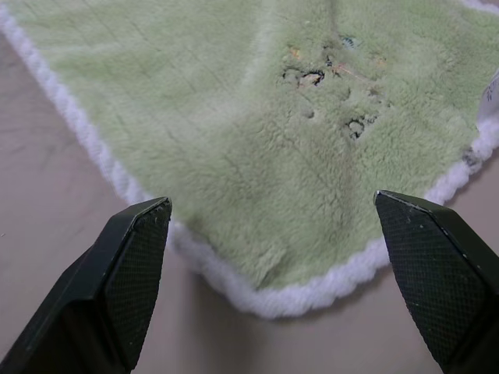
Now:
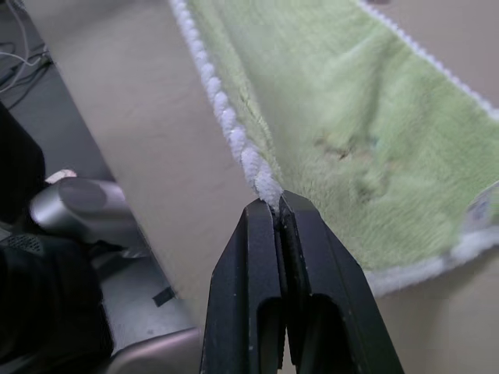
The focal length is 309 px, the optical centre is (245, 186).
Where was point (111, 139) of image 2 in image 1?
out of view
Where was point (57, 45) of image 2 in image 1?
out of view
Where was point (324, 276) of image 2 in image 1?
on the gripper
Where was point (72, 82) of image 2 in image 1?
out of view
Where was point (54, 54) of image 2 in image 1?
out of view
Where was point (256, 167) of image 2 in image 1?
moved
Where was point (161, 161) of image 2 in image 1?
out of view
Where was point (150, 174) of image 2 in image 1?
out of view
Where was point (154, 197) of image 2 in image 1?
out of view
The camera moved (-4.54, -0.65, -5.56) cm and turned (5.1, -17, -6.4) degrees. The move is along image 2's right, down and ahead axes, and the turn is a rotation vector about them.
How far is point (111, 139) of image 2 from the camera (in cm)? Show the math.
Match in image 1: out of view, so can't triangulate
Depth by eye ~ 24.0 cm
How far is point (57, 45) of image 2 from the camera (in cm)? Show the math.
Match in image 1: out of view, so can't triangulate
Depth by eye ~ 32.0 cm
